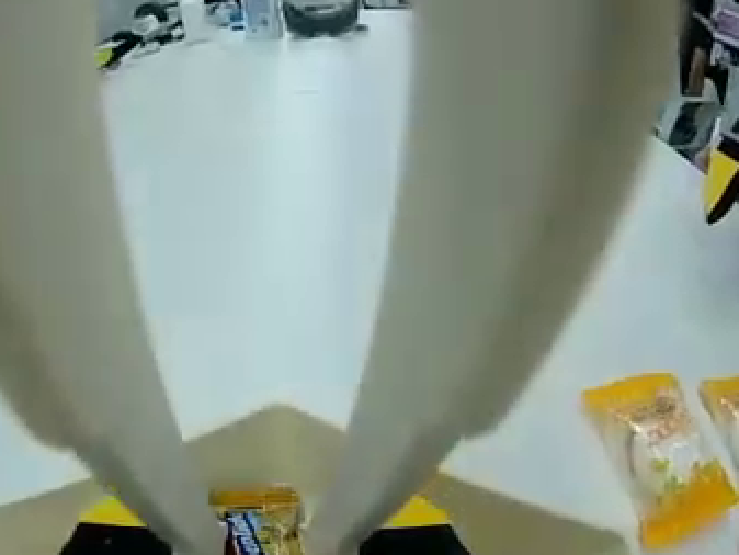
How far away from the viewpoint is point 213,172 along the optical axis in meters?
0.338

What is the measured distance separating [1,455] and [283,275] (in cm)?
16.3

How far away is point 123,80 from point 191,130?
0.399 meters

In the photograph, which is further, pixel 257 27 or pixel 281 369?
pixel 257 27

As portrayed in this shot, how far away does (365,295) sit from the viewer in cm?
22.6

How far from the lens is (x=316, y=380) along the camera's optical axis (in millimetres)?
182

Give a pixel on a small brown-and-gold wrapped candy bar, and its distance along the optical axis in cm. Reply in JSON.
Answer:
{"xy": [257, 542], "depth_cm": 9.4}

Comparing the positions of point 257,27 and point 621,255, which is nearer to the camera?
point 621,255

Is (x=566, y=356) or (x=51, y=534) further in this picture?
(x=566, y=356)

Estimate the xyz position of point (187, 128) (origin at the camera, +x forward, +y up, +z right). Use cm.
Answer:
(42.8, 15.4, -18.0)

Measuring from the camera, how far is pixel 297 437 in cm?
12.8

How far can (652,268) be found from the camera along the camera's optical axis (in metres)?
0.252

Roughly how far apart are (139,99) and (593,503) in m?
0.647

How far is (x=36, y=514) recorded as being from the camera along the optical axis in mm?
95

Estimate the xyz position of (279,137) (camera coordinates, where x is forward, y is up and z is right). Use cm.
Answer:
(39.5, 12.6, -7.7)

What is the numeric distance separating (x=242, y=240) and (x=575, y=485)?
21.3cm

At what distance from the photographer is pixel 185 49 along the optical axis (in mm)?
875

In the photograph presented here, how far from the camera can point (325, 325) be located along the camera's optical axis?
207 millimetres
